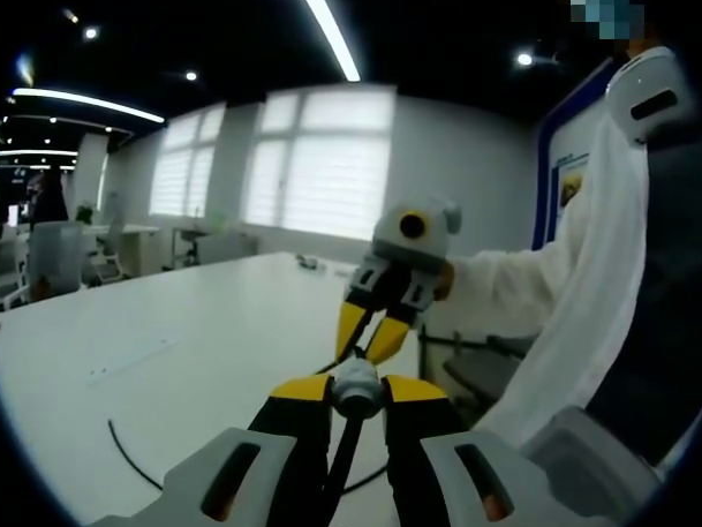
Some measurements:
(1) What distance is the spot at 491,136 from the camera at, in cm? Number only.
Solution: 198.8
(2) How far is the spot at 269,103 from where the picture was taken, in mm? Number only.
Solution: 2504
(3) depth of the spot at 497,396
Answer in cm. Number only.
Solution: 81.6
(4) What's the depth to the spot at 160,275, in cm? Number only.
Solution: 93.7
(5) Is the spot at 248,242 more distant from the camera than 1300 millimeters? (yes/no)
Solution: yes
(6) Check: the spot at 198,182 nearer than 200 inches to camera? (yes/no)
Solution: yes
